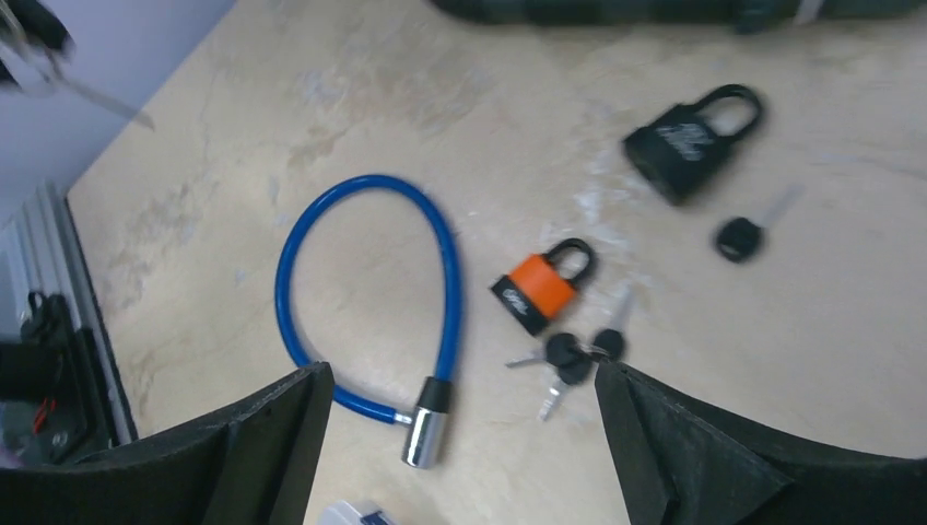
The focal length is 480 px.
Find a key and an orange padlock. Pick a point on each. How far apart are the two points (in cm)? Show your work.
Key: pixel (738, 240), depth ≈ 29.7 cm
Orange padlock: pixel (532, 290), depth ≈ 32.2 cm
Difference across the image ≈ 13.1 cm
Depth difference = 32.2 − 29.7 = 2.5 cm
Distance = √(difference across the image² + depth difference²) = √(13.1² + 2.5²) = 13.3 cm
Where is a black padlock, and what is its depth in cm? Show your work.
Location: (677, 150)
Edges: (675, 106), (723, 163)
Apparent size = √((723 − 675)² + (163 − 106)²) = 75 px
True size ≈ 5.0 cm
Depth = focal length × true size ÷ apparent size = 480 × 5.0 ÷ 75 = 32.0 cm
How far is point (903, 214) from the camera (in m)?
0.271
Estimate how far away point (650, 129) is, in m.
0.316
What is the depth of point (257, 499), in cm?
9.4
